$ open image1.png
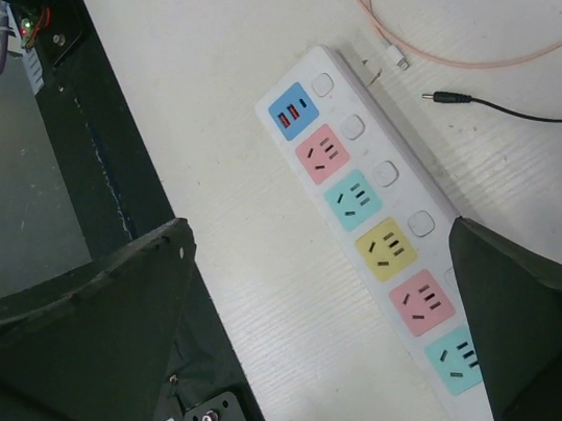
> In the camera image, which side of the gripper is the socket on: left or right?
right
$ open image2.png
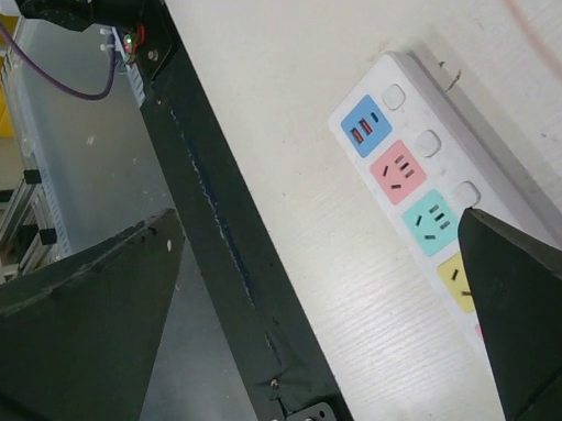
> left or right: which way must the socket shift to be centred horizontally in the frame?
left
